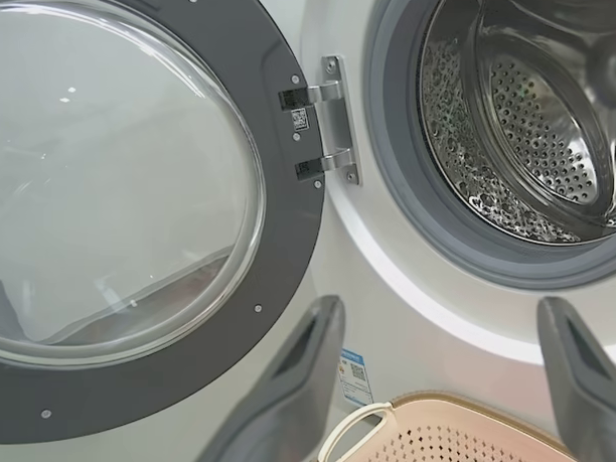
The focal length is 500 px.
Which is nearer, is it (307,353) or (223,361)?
(307,353)

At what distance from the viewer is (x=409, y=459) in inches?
21.44

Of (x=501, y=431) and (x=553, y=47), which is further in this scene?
(x=553, y=47)

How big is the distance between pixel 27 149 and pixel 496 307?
0.397m

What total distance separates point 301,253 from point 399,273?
11.1cm

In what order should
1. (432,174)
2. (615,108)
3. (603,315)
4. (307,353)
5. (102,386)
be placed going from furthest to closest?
1. (615,108)
2. (432,174)
3. (102,386)
4. (603,315)
5. (307,353)

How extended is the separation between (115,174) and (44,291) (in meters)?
0.099

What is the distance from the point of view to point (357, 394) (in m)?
0.666

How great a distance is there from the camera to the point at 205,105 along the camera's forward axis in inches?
16.63

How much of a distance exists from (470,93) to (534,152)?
13.3 cm

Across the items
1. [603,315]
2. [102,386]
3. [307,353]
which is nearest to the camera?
[307,353]

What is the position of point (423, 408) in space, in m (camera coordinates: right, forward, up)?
(0.126, 0.532, -0.198)

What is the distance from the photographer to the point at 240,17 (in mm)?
438

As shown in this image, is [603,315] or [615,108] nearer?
[603,315]

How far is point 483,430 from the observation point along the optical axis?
0.493m

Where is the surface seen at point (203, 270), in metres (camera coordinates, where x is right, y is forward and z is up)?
(-0.088, 0.459, -0.035)

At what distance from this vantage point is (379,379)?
0.619 metres

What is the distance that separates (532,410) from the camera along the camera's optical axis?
0.452 meters

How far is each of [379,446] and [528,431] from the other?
160 mm

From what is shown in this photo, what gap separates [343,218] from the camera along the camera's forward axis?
1.803 ft

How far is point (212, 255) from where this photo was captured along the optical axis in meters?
0.459

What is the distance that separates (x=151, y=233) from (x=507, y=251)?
12.34 inches

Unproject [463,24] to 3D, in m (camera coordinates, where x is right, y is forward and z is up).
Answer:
(0.208, 0.661, 0.281)
